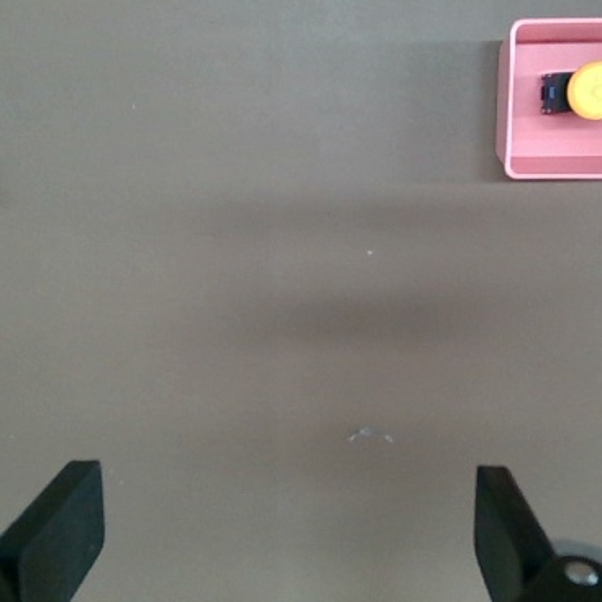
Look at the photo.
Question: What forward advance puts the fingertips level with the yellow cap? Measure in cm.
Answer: ~27.9 centimetres

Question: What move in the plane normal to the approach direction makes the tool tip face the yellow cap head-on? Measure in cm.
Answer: right by 18.9 centimetres, then up by 13.8 centimetres

